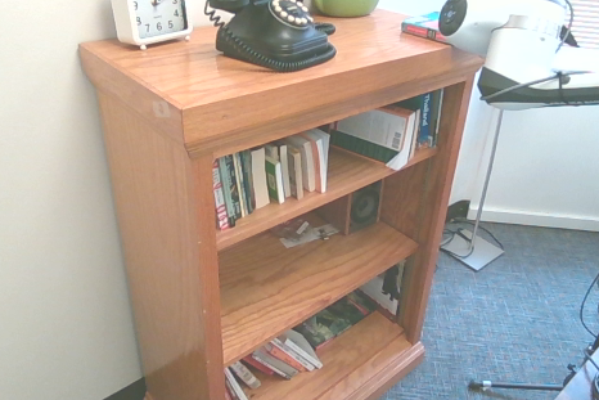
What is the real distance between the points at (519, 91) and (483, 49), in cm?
12.7
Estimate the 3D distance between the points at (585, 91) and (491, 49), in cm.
15.4
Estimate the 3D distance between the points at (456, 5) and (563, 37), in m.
0.286
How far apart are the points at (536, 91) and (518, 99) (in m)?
0.028
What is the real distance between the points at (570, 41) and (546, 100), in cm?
31.7
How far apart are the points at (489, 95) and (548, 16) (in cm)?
13.5
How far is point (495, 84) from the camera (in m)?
0.761
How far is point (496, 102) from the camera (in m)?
0.776
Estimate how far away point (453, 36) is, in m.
0.811
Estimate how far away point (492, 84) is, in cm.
76.4
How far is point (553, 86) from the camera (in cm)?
71.5
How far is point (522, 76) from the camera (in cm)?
74.3
